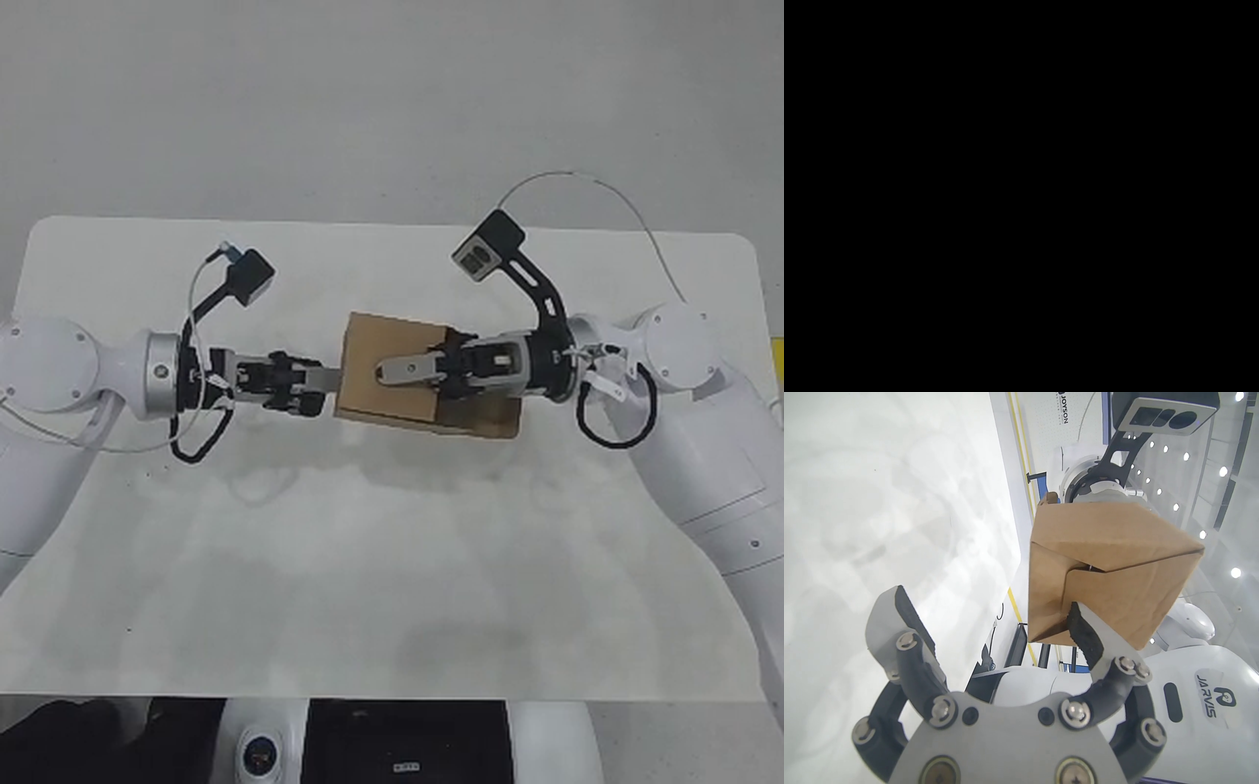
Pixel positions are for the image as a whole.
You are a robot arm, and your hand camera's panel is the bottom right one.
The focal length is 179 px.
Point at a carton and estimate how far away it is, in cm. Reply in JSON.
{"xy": [1103, 576], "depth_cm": 9.6}
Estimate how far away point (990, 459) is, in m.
0.458
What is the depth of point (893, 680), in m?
0.073
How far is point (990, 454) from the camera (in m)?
0.453
